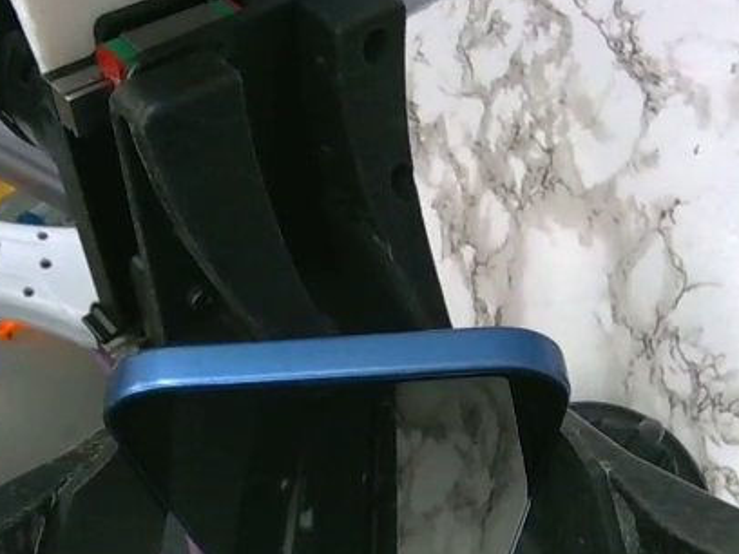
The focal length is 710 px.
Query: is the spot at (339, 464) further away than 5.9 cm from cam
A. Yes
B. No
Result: A
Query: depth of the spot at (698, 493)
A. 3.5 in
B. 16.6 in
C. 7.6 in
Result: A
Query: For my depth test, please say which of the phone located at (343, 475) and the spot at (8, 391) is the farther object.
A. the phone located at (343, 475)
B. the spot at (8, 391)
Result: B
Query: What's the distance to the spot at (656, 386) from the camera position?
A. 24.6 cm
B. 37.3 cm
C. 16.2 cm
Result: B
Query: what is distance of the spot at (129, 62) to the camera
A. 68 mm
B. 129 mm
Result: B
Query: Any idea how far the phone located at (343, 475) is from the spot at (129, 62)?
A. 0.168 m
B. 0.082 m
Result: B
